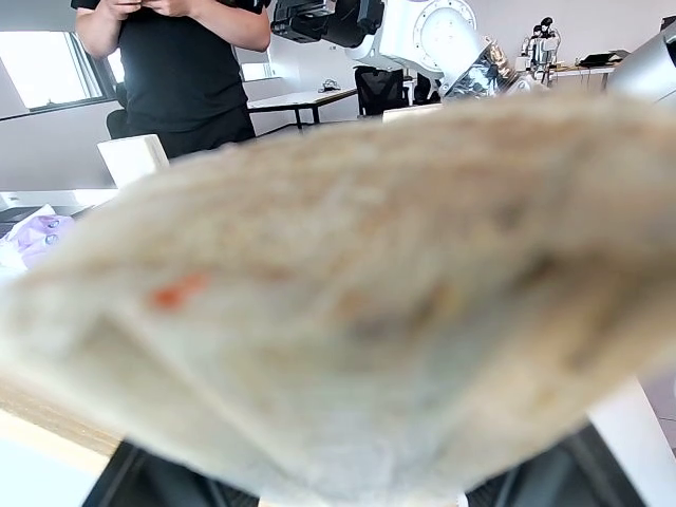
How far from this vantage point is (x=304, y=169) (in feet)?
0.207

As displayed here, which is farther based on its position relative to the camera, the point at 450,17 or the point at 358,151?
the point at 450,17

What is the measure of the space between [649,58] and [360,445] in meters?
0.384

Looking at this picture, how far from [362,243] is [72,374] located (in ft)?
0.156

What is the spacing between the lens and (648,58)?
0.856ft

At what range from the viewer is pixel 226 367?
0.046 meters

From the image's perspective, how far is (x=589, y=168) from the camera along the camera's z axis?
5.2 centimetres

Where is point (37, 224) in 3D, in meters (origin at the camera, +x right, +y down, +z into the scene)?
(-0.601, -0.097, 0.614)

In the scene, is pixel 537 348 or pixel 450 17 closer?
pixel 537 348

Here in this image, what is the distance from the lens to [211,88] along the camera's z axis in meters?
0.981

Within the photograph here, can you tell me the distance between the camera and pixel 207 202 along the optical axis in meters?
0.061

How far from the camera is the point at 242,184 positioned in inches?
2.50

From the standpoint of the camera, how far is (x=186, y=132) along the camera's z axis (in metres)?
1.006

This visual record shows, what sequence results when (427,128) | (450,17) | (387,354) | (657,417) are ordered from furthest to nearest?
1. (450,17)
2. (657,417)
3. (427,128)
4. (387,354)

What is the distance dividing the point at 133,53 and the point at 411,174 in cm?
124.3

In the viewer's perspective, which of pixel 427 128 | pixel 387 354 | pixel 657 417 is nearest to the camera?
pixel 387 354

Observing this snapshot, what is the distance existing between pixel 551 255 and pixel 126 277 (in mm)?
63

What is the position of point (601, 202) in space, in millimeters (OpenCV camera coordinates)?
(38, -11, 48)

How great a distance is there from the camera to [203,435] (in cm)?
5.2

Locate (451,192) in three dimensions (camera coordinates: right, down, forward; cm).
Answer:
(1.7, -1.3, 5.2)

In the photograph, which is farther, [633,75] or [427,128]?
[633,75]

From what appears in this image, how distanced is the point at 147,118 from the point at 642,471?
1.292 m

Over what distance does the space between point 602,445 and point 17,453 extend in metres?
0.421
